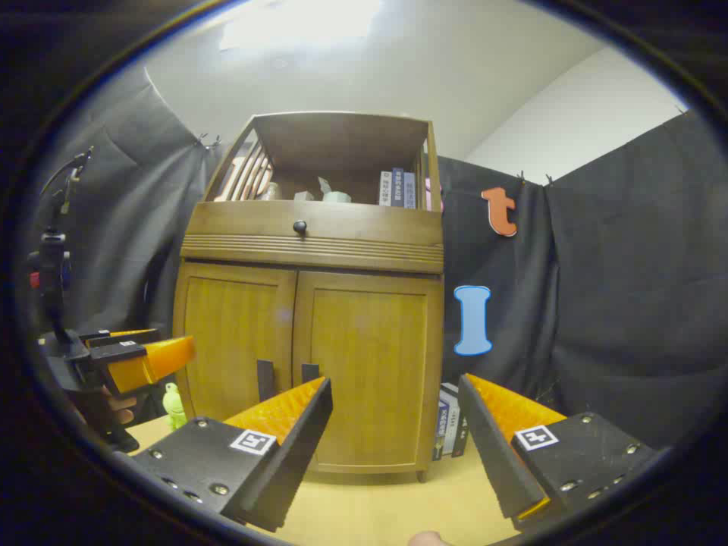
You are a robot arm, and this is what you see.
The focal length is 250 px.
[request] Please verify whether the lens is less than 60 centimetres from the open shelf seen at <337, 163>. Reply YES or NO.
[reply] NO
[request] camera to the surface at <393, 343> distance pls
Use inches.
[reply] 16.5
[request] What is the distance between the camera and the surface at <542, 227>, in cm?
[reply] 98.4
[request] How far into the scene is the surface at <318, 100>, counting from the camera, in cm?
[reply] 169.9
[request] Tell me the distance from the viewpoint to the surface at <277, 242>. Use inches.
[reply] 17.0
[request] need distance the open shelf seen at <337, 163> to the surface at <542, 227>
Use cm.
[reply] 105.8
